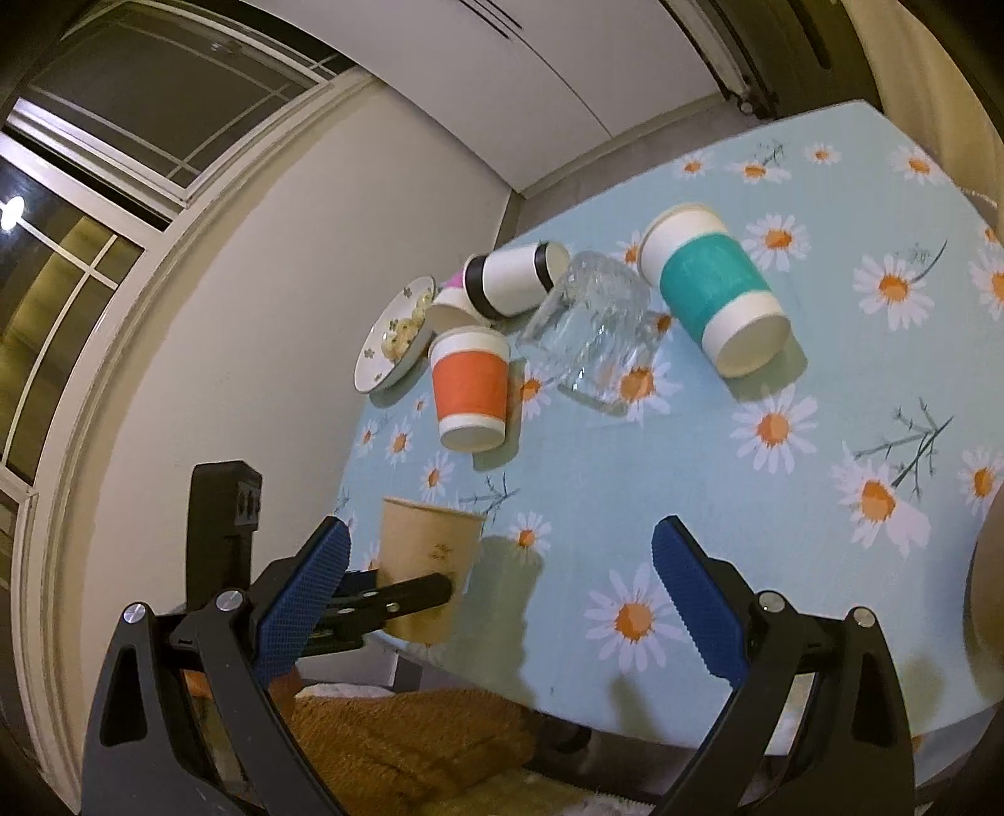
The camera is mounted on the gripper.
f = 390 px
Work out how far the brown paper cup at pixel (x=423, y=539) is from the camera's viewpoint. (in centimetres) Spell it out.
twenty-one centimetres

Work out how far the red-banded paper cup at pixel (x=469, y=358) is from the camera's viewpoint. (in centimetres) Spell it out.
thirty-two centimetres

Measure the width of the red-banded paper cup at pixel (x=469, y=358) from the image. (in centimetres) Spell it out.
six centimetres

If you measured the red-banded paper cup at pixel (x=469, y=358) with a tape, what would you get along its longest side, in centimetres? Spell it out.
eleven centimetres

